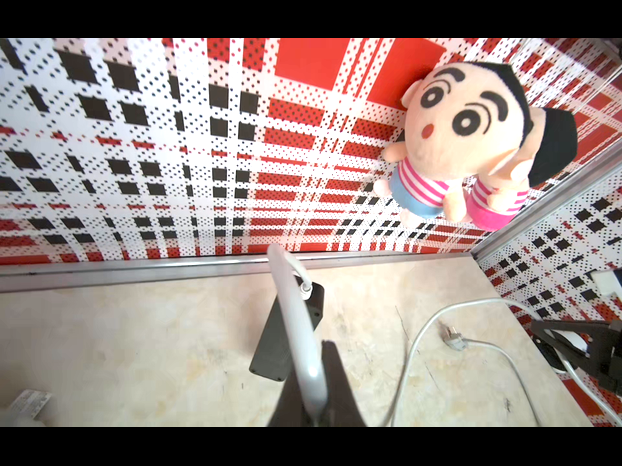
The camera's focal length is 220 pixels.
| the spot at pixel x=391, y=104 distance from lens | 287 mm. |
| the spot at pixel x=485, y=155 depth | 211 mm. |
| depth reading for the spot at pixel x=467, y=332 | 494 mm. |
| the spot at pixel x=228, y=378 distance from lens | 311 mm. |
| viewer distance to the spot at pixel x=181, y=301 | 352 mm. |
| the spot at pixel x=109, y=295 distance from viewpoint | 327 mm. |
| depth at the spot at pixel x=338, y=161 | 345 mm. |
